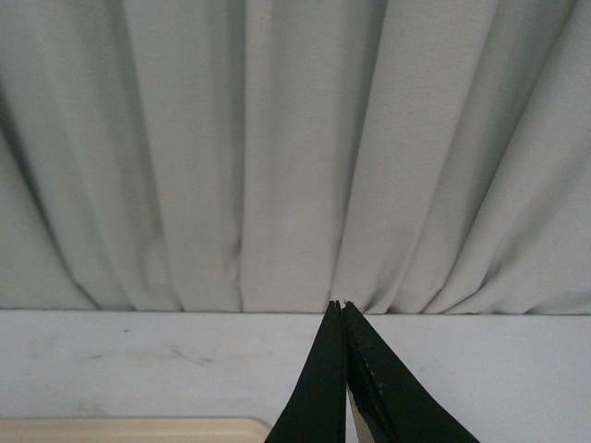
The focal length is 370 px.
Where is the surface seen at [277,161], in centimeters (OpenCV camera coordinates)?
(-1.6, -5.6, 31.6)

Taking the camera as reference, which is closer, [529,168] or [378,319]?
[529,168]

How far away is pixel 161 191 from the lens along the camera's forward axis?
12.85 inches

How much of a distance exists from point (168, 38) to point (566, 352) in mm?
520

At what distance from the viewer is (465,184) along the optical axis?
34.4 centimetres

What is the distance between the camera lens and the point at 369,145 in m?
0.30

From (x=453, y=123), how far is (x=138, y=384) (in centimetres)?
38.3

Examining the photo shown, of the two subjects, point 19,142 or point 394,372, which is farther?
point 19,142

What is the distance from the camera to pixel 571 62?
25.9 centimetres

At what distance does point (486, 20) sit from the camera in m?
0.24

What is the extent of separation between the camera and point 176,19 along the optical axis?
24.8 cm

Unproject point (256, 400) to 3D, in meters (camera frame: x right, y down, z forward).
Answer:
(-0.040, 0.174, 0.364)

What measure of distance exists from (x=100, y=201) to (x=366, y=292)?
28.8 centimetres

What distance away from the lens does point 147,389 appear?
372 mm

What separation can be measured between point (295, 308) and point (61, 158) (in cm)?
29.2

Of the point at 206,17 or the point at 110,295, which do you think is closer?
the point at 206,17

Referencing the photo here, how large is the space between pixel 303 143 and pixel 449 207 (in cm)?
15.8

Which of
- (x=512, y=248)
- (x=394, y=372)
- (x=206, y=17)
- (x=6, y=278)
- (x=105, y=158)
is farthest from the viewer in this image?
(x=6, y=278)

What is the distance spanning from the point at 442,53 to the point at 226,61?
0.15 metres

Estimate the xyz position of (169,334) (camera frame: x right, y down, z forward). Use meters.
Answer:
(-0.149, 0.128, 0.432)

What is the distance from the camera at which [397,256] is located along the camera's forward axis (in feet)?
1.22

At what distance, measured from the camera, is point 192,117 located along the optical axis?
11.41 inches

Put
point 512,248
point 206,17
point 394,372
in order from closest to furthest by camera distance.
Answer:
point 394,372
point 206,17
point 512,248
